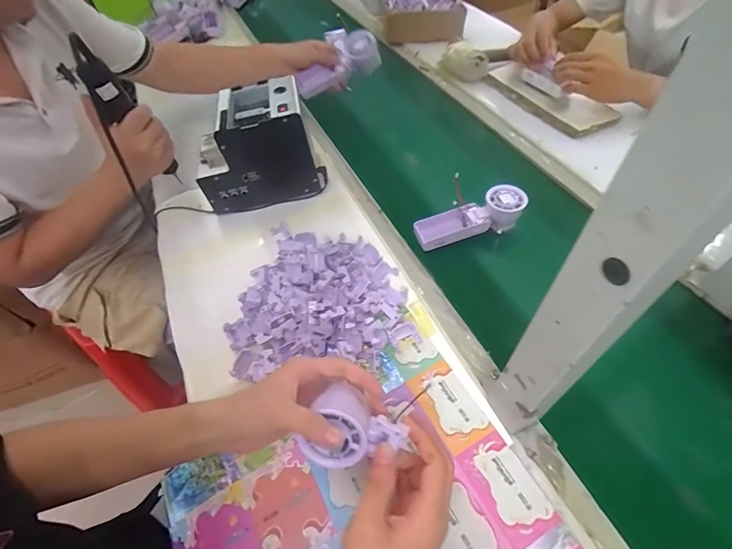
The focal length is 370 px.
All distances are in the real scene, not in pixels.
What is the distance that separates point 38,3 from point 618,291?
78.1 cm

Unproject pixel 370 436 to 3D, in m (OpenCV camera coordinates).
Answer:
(0.004, 0.138, 0.318)

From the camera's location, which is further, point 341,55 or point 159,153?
point 341,55

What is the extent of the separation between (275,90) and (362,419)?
1.593 feet

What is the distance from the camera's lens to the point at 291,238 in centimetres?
55.5

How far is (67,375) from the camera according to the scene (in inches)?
45.20

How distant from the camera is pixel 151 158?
23.66 inches

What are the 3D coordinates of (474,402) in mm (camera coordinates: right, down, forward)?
(118, 139, 407)

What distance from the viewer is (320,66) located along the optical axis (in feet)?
2.35

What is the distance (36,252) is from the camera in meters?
0.60

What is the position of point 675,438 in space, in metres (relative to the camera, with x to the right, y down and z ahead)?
(0.364, 0.193, 0.439)

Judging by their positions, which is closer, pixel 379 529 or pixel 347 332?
pixel 379 529

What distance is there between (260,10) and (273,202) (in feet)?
3.61

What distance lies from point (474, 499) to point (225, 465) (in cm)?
25.6

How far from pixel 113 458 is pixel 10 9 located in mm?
603

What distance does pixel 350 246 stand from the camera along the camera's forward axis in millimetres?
533

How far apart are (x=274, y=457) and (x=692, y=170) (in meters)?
0.41

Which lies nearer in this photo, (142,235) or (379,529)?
(379,529)

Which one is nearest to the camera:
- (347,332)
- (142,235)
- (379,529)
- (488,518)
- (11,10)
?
(379,529)

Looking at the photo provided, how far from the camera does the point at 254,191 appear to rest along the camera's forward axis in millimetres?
600

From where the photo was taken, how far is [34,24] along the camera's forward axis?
0.55 metres

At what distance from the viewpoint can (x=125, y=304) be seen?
2.366ft

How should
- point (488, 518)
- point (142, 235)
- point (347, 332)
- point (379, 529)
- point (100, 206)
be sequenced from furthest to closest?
1. point (142, 235)
2. point (100, 206)
3. point (347, 332)
4. point (488, 518)
5. point (379, 529)
